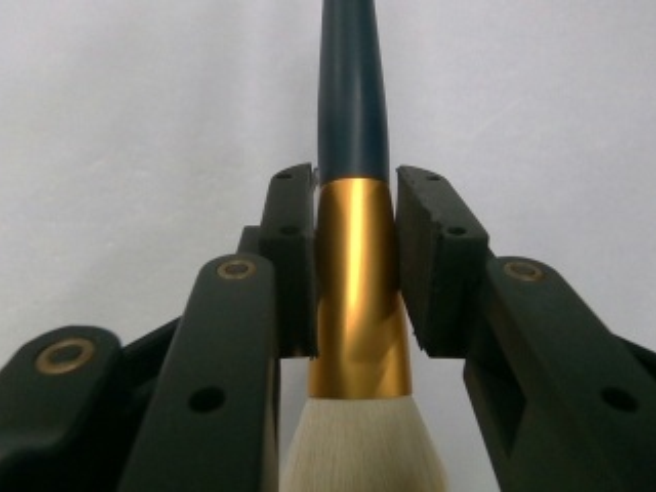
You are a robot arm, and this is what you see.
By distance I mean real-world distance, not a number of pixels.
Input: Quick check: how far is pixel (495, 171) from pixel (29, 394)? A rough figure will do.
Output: 16 centimeters
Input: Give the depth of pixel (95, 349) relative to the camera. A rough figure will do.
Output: 6 centimeters
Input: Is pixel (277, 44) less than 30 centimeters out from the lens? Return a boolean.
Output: true
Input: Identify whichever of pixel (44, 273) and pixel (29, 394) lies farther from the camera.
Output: pixel (44, 273)
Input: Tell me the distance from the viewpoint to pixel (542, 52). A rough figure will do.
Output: 18 centimeters
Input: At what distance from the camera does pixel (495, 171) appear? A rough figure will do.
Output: 17 centimeters
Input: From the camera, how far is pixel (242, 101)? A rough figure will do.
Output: 16 centimeters
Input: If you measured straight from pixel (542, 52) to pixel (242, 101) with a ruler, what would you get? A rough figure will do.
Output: 12 centimeters
